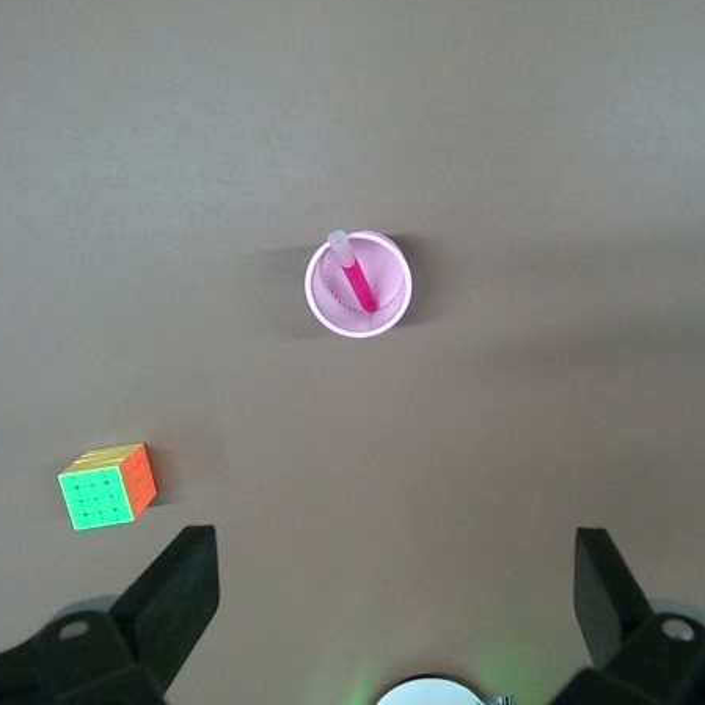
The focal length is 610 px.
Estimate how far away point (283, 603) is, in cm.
68.7
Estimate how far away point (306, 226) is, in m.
0.60
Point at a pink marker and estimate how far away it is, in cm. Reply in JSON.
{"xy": [338, 241], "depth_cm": 49.8}
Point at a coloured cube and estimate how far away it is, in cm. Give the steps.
Position in the image: (107, 485)
Edges: (99, 449), (117, 524)
Size in pixels = √((117 - 99)² + (524 - 449)²) = 77 px
True size ≈ 8.0 cm
Depth = focal length × true size / size in pixels = 610 × 8.0 / 77 = 63.4 cm
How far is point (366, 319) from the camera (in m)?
0.59
